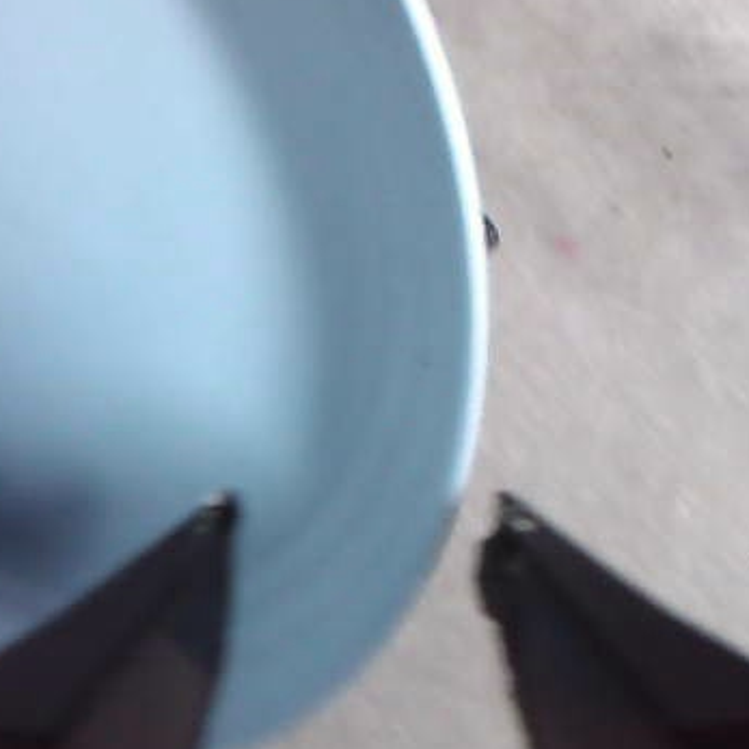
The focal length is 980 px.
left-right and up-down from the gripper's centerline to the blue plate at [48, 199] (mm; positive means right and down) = [-55, -33]
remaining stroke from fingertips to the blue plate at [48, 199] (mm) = 54
